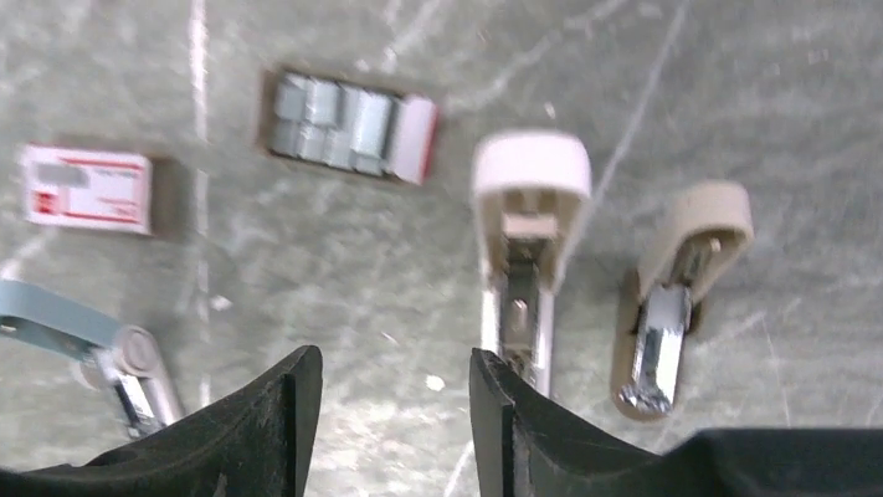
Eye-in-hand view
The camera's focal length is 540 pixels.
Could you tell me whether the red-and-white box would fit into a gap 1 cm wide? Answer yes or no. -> No.
